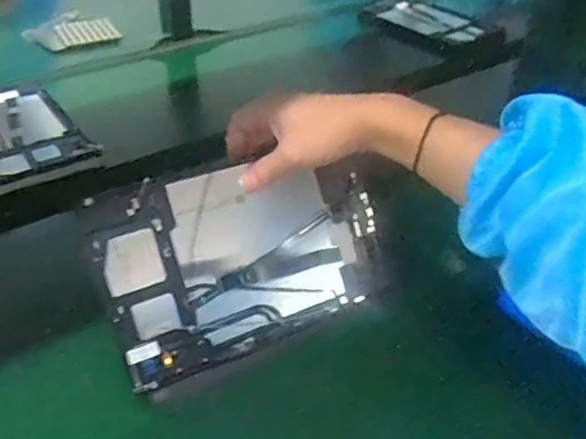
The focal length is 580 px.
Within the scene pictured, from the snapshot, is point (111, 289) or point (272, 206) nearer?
point (111, 289)

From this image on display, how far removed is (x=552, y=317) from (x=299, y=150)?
21.1 centimetres

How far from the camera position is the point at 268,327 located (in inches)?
18.82

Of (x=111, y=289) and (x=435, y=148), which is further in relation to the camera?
(x=111, y=289)

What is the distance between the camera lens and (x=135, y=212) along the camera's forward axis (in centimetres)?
43.1

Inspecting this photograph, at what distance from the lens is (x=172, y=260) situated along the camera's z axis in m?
0.445

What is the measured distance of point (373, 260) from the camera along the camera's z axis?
0.528 meters

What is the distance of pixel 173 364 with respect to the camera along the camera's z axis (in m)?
0.440

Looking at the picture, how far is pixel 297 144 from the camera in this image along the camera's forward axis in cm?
44.4

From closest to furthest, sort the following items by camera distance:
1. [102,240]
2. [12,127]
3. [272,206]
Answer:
[102,240] < [272,206] < [12,127]

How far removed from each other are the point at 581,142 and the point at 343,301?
250mm

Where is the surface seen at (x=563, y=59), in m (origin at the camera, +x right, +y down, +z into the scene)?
(0.285, -0.168, 0.617)

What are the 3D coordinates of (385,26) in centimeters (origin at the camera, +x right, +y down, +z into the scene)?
(17.8, -37.3, 113.6)

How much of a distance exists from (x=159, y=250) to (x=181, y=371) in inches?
3.71

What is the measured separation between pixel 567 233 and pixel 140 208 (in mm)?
288

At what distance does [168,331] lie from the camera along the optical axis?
44.0cm

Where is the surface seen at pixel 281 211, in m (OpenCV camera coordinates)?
(-0.013, -0.009, 0.640)

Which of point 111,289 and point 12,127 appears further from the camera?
point 12,127

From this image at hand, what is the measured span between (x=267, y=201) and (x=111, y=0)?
31.40 inches

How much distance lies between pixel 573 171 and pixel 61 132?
1.954 feet

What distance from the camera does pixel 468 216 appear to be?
1.240 feet

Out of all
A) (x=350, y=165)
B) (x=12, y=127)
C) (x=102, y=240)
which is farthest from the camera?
(x=12, y=127)

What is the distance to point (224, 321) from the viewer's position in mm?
463
